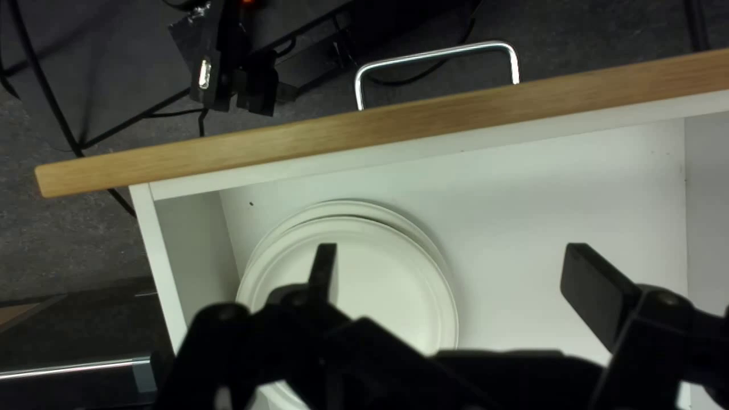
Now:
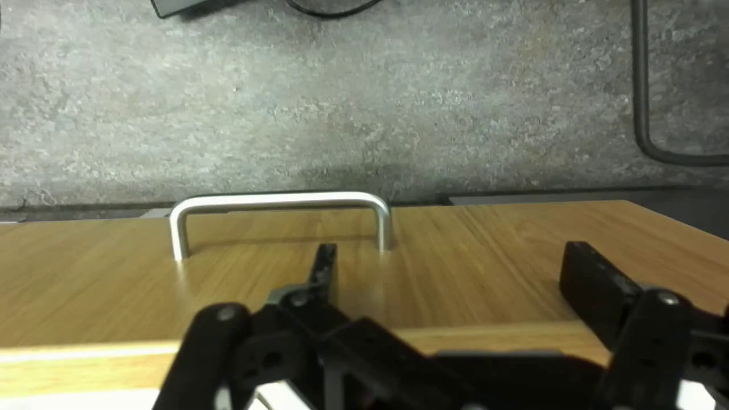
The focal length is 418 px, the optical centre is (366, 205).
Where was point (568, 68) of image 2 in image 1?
hidden
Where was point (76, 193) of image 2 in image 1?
hidden
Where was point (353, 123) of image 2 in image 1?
hidden
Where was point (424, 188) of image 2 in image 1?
hidden
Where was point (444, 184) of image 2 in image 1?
hidden
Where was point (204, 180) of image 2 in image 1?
hidden
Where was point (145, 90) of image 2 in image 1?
hidden
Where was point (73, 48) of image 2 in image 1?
hidden
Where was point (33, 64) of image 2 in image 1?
hidden
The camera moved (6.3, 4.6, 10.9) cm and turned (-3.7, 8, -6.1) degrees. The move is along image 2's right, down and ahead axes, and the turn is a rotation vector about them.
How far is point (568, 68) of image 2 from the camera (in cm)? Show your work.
In image 1: hidden, so can't triangulate
Depth by eye ≈ 93.8 cm
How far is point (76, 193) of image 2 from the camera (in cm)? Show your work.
In image 1: hidden, so can't triangulate
Depth by eye ≈ 96.6 cm
